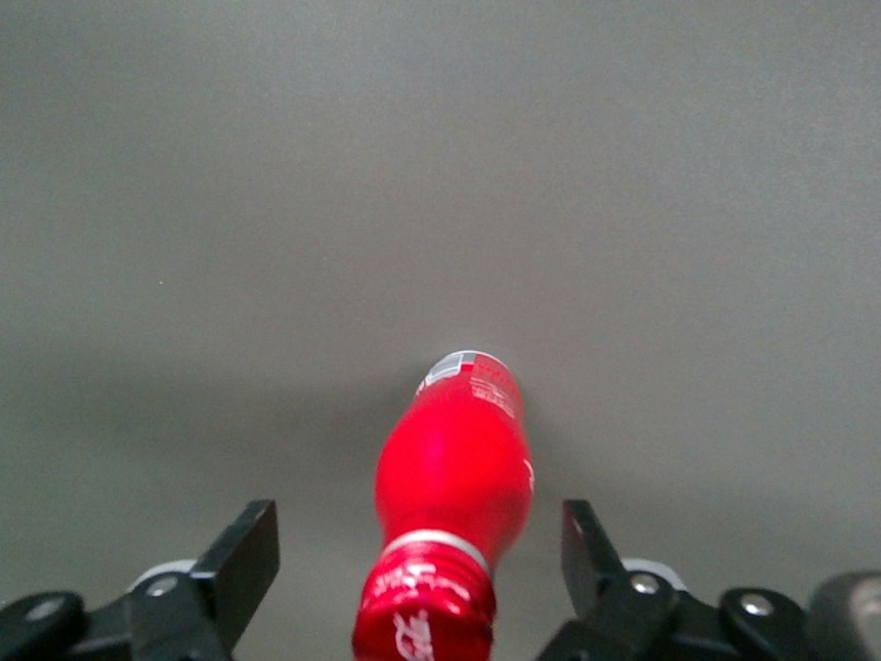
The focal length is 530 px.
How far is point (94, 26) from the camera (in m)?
0.265
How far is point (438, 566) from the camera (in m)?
0.109
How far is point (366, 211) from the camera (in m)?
0.269
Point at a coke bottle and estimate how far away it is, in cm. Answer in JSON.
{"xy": [454, 471], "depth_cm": 14.5}
